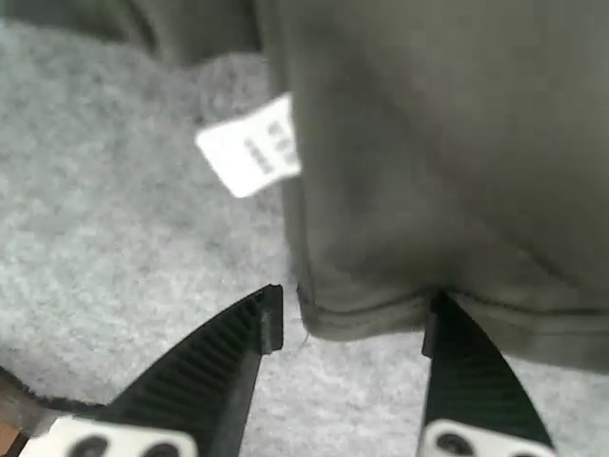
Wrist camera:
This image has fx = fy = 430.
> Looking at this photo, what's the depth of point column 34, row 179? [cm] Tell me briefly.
The range from the camera to point column 34, row 179 is 12cm.
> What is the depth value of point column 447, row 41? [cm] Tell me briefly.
The z-distance from the camera to point column 447, row 41 is 8cm.
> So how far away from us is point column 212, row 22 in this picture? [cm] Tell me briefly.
The z-distance from the camera to point column 212, row 22 is 9cm.
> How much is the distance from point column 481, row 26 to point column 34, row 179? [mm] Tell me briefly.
Point column 481, row 26 and point column 34, row 179 sit about 115mm from each other.
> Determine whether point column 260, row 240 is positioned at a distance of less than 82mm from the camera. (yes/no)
no
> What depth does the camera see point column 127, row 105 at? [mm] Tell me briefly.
From the viewpoint of this photo, point column 127, row 105 is 99mm away.
